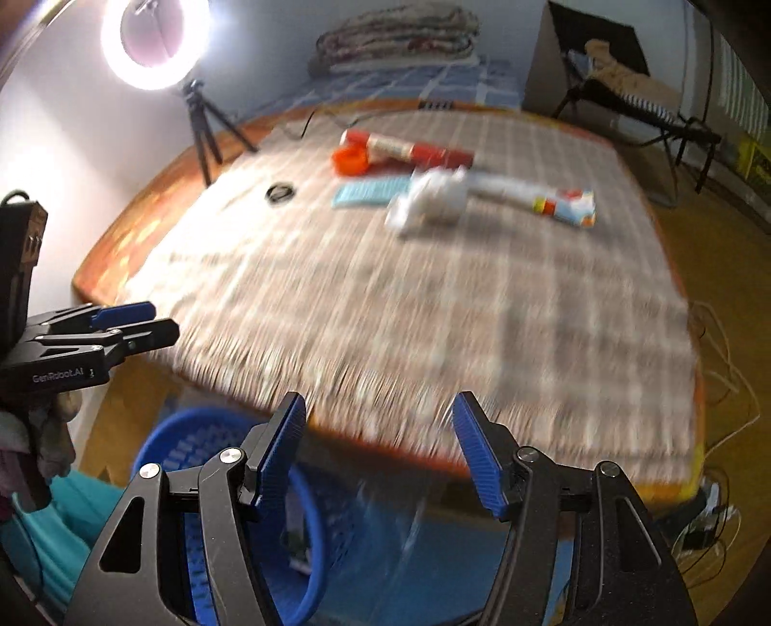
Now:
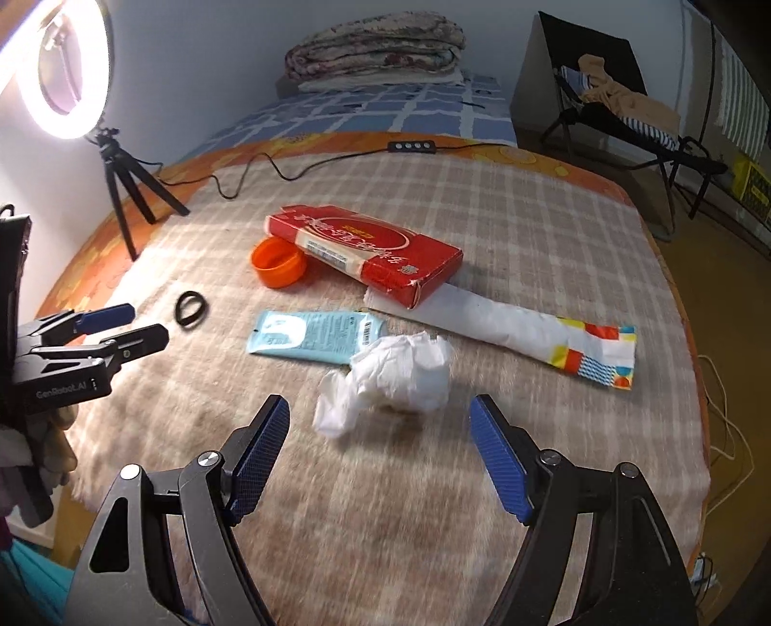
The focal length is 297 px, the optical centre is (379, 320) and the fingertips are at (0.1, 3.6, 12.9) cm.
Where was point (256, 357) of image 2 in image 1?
[338, 208]
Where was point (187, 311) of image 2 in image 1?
[276, 195]
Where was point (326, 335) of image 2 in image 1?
[389, 191]
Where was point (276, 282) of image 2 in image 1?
[351, 170]
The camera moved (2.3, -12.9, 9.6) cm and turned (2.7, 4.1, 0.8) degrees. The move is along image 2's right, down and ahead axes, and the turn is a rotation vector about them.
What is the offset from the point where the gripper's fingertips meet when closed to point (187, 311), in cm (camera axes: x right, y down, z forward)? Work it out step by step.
Same point in image 1: (276, 195)
Lens distortion: too large to triangulate
Depth by eye ≈ 23.5 cm
Right of the camera ≈ -17.9 cm
Down from the camera ≈ -0.8 cm
Offset = (right, down, depth) - fingertips = (-17.9, -0.8, 23.5) - (0.1, 3.6, 12.9) = (-18.0, -4.4, 10.6) cm
Is that point where the fingertips would close? no
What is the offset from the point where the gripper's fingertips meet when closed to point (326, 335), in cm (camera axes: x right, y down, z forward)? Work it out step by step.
Same point in image 1: (389, 191)
Lens distortion: too large to triangulate
Depth by eye ≈ 19.4 cm
Right of the camera = (x - centre x) · depth / focal length = (326 - 379) · 19.4 / 297 = -3.5 cm
Down from the camera = (y - centre y) · depth / focal length = (335 - 320) · 19.4 / 297 = 1.0 cm
Offset = (right, down, depth) - fingertips = (-3.5, 1.0, 19.4) - (0.1, 3.6, 12.9) = (-3.6, -2.6, 6.5) cm
Is that point where the fingertips would close? no
